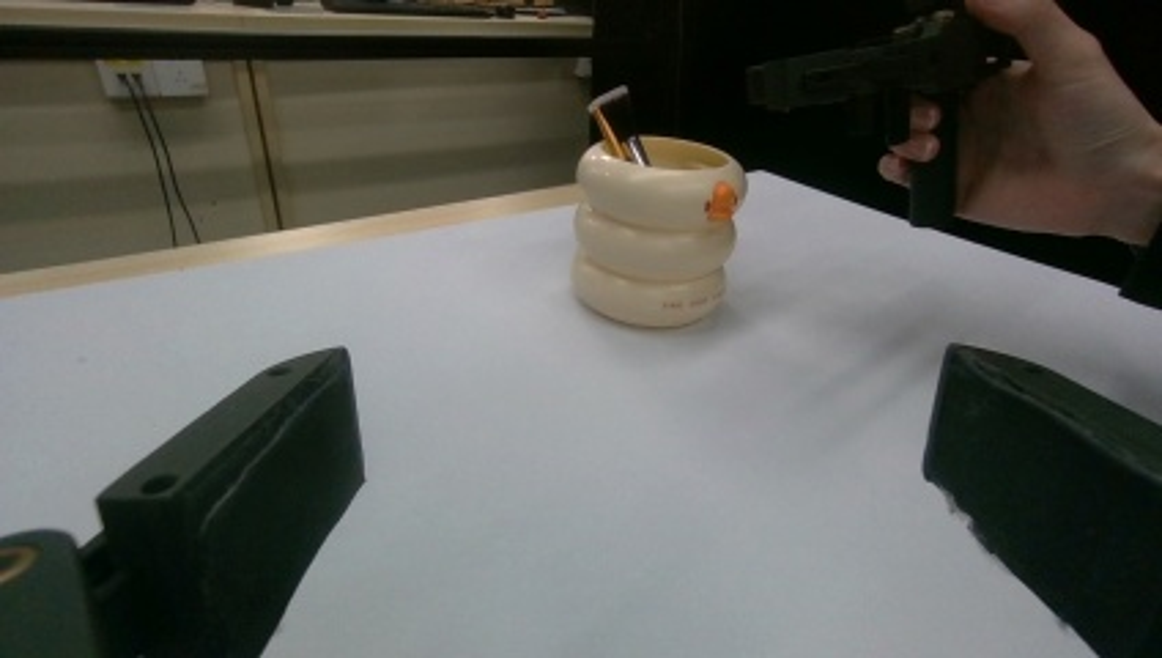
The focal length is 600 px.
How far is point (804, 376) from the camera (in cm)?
33.4
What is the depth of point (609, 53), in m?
1.40
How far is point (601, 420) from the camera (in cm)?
28.7
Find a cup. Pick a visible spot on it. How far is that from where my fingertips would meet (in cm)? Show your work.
Where the fingertips would meet: pixel (635, 363), depth ≈ 11.2 cm
Cup: pixel (656, 212), depth ≈ 32.5 cm
Ahead = object depth - fingertip depth = 32.5 - 11.2 = 21.3 cm
Right of the fingertips ≈ 3.2 cm
Down from the fingertips ≈ -7.0 cm
Total distance = √(ahead² + right² + down²) = √(21.3² + 3.2² + (-7.0)²) = 22.6 cm
